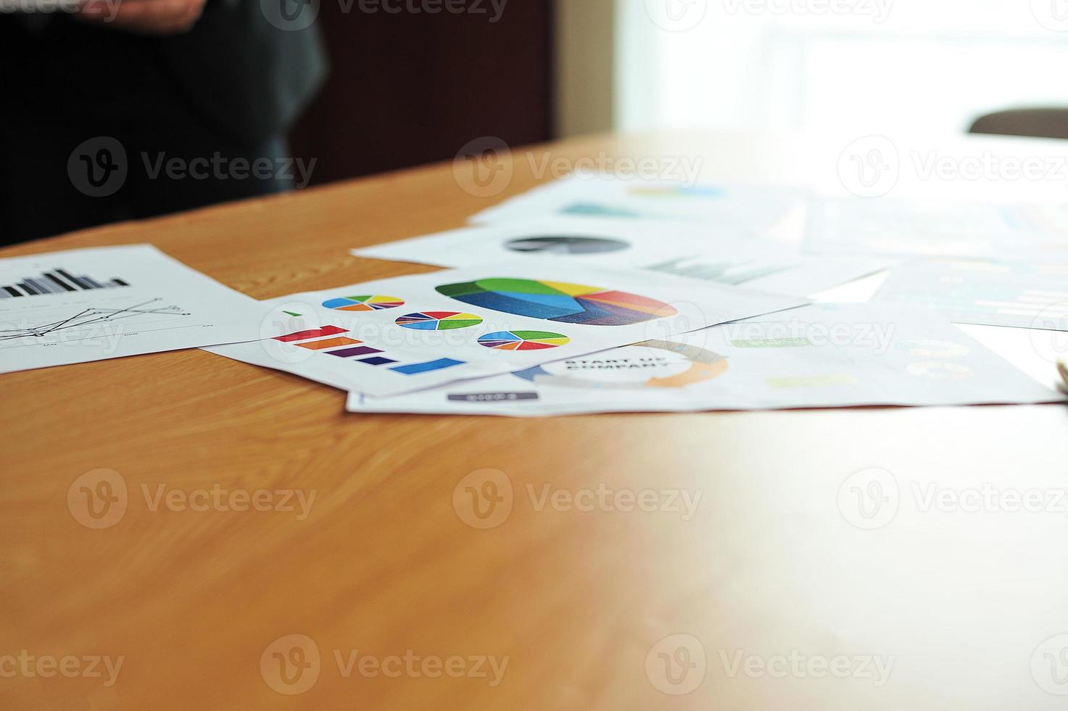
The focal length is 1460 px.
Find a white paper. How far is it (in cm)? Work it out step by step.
Location: (482, 323)
Opposite edges: (208, 349), (802, 302)
Apparent size = sqrt((802 - 208)**2 + (349 - 302)**2) = 596 px
True size ~ 33.5 cm
Distance from the camera = focal length * true size / apparent size = 1460 * 33.5 / 596 = 82.1 cm
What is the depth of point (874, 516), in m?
0.617
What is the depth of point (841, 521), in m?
0.613
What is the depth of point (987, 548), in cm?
60.1
